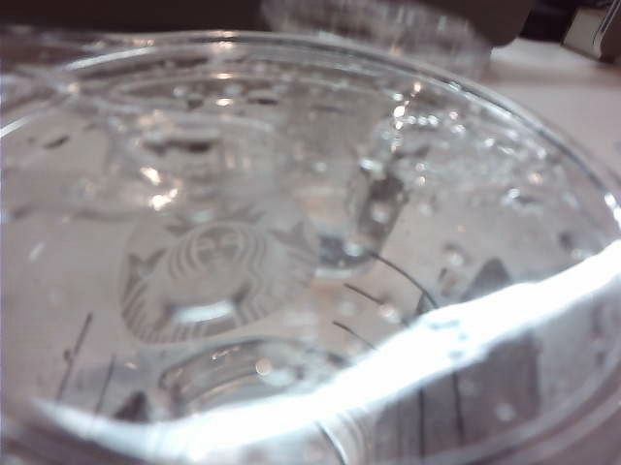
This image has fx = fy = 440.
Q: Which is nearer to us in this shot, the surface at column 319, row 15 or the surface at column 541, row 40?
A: surface at column 319, row 15
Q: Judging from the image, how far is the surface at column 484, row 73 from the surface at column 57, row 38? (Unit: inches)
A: 21.8
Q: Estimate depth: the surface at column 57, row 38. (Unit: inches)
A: 17.8
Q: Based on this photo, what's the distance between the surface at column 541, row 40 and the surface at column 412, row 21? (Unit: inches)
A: 19.1
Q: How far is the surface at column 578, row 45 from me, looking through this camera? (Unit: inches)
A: 32.6
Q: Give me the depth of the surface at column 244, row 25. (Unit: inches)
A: 20.1
